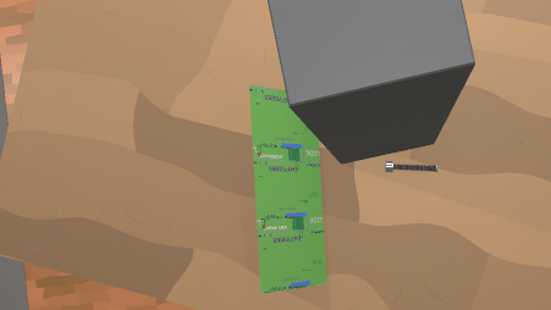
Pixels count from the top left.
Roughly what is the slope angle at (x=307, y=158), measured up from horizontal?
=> 53°
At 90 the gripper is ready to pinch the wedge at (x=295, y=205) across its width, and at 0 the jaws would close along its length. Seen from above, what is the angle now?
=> 86°
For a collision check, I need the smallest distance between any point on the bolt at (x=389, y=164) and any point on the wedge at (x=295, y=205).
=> 5.4 cm
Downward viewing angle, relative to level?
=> 77°
